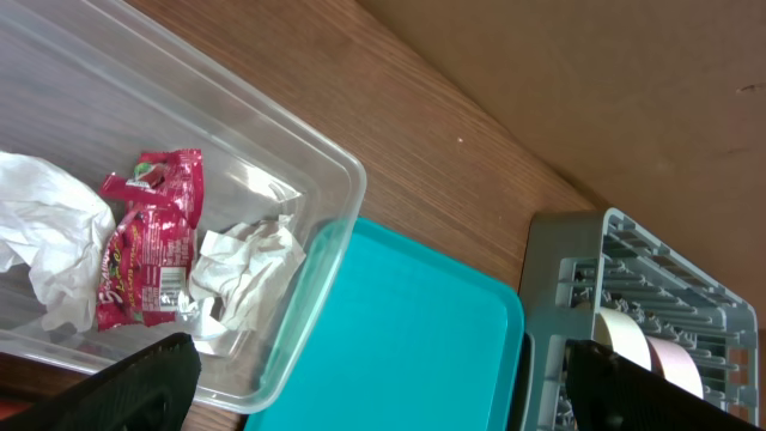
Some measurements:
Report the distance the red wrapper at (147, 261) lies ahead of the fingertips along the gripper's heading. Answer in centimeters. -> Around 17.0 cm forward.
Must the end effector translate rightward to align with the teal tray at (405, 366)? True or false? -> true
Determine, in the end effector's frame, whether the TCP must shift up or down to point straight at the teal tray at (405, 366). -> You'd move down.
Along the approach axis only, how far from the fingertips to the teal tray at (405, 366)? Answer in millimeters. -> Still 229 mm.
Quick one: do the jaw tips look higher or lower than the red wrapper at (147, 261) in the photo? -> The jaw tips are lower in the photo.
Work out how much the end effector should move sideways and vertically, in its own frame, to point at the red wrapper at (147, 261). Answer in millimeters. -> Move 174 mm left and 83 mm down.
